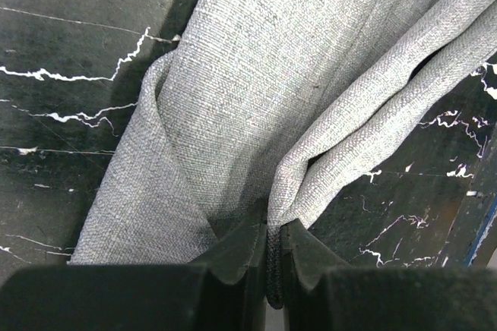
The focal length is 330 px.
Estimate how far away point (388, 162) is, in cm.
20.2
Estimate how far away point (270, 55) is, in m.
0.117
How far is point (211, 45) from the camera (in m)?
0.105
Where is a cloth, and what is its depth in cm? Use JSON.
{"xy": [280, 88], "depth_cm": 12.7}
